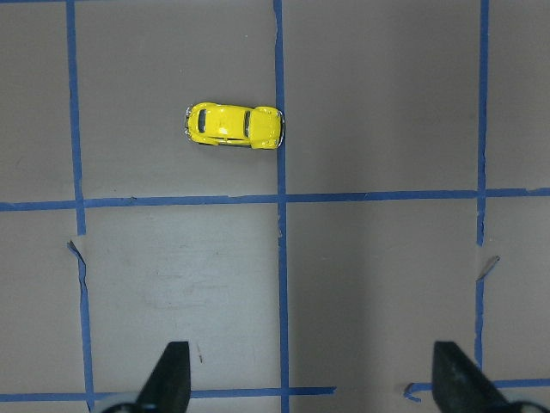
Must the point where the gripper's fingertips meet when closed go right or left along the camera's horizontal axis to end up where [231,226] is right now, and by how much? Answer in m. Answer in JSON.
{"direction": "left", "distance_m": 0.069}

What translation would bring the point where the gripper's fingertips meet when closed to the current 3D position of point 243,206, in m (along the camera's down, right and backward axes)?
(-0.057, -0.054, -0.317)

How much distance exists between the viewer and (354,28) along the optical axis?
1.521 ft

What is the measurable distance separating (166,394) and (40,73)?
0.472 meters

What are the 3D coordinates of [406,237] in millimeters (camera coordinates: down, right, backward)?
(39, 155, -482)

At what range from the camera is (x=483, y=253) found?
485mm

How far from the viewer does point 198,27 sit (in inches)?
18.18

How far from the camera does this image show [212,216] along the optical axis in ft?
1.567

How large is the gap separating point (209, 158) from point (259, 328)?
21.5 centimetres

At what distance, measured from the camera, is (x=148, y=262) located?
480mm

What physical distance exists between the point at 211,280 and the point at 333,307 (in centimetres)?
15.1

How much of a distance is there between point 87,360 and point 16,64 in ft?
1.185

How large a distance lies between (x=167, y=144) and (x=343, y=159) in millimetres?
210

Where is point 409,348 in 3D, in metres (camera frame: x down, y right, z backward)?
(0.176, 0.162, -0.492)

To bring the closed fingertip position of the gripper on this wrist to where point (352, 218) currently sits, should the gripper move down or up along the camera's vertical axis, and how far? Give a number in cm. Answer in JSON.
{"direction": "up", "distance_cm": 4.3}

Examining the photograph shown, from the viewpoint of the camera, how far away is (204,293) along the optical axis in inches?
19.04

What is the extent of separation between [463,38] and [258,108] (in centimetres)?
25.6

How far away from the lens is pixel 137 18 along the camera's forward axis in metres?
0.459

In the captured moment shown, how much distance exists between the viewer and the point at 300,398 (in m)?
0.495

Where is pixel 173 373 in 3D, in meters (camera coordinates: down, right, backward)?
(0.053, -0.033, -0.125)

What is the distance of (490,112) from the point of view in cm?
47.2

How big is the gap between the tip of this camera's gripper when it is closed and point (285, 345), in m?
0.348
